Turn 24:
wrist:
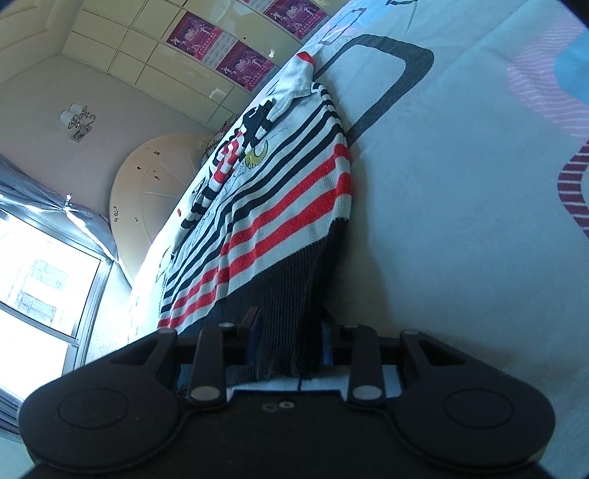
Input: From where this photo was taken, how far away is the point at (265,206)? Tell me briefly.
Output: Maybe 11 inches.
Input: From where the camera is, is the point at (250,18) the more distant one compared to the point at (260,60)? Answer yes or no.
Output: No.
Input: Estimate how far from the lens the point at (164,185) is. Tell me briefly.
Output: 72 inches or so.
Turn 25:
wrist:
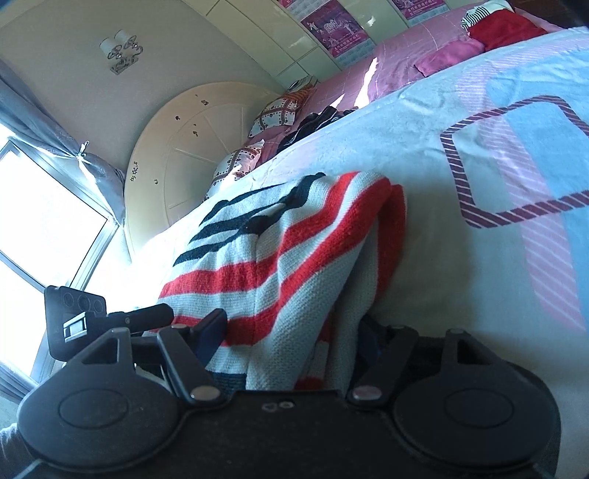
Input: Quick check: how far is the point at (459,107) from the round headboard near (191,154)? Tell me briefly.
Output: About 64 inches.
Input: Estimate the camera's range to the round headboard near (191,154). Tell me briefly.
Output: 60 inches.
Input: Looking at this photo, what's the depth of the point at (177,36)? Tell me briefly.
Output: Estimated at 62 inches.
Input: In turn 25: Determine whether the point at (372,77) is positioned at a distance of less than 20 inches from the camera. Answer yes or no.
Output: No.
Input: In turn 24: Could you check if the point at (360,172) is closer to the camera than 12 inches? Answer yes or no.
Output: Yes.
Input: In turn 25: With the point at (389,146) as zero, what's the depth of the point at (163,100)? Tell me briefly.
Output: Around 50 inches, I think.
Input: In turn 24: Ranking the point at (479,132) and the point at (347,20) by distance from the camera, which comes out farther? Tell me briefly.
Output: The point at (347,20), I'd say.
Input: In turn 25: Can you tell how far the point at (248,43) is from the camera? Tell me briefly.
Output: Maybe 78 inches.
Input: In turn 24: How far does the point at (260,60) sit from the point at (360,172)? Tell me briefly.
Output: Best guess: 108 inches.
